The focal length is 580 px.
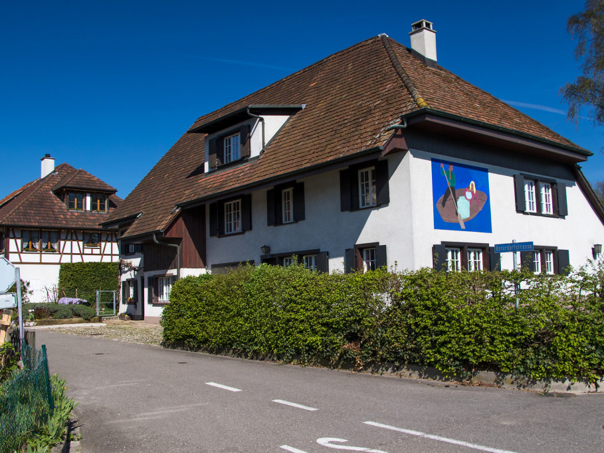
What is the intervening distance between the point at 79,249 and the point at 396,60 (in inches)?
1227

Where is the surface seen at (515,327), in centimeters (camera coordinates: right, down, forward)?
(353, 166, 955)

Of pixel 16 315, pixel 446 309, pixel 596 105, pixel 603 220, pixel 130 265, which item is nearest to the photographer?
pixel 446 309

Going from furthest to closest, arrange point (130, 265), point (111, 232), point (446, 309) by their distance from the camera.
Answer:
point (111, 232), point (130, 265), point (446, 309)

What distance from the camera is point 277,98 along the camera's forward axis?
79.1ft

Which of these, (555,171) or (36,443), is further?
(555,171)

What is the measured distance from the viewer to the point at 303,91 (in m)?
22.5

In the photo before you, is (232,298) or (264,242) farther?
(264,242)

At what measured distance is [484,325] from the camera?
980 cm

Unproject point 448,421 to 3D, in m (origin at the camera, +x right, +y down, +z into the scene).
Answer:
(1.87, 2.49, 7.38)

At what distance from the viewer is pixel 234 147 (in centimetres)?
2237

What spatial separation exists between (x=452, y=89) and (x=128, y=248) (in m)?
20.0

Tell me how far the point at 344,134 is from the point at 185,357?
25.3 ft

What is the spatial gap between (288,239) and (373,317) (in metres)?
8.02

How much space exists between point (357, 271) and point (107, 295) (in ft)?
100

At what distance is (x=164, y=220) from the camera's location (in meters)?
23.2

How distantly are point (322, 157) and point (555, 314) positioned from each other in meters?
8.95

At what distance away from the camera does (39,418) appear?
6.65m

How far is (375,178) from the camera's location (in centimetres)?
1654

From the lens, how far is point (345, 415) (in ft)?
26.0

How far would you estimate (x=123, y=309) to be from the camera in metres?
31.4

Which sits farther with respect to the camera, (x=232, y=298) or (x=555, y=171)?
(x=555, y=171)

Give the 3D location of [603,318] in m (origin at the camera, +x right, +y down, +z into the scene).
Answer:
(4.75, 1.45, 9.10)
